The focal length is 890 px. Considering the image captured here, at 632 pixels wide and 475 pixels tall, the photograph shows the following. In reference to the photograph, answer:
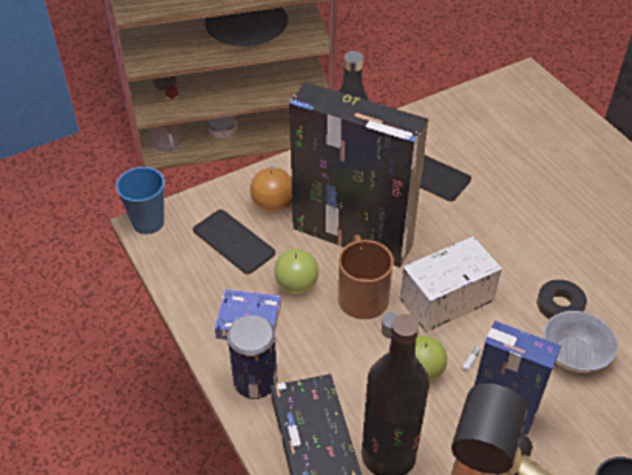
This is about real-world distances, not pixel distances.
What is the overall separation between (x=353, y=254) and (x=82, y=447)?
904 millimetres

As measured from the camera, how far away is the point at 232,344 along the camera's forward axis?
1201 millimetres

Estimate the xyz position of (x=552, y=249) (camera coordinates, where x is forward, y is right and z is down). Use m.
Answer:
(1.474, 0.384, 0.020)

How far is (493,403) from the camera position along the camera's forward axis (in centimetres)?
81.2

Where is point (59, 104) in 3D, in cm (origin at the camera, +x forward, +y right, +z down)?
(251.1, -73.2, -38.0)

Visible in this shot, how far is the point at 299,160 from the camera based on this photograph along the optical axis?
1375mm

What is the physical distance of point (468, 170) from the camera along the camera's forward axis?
5.237 ft

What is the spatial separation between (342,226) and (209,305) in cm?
24.8

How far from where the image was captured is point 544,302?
1.38 metres

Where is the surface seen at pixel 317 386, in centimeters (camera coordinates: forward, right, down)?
(125.4, 0.2, 20.9)

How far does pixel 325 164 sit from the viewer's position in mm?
1356

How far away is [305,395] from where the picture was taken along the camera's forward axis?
1244 millimetres

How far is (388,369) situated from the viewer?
1047mm

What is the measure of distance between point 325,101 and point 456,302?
357 mm

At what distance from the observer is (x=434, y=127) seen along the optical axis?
65.87 inches

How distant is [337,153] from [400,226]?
153 mm
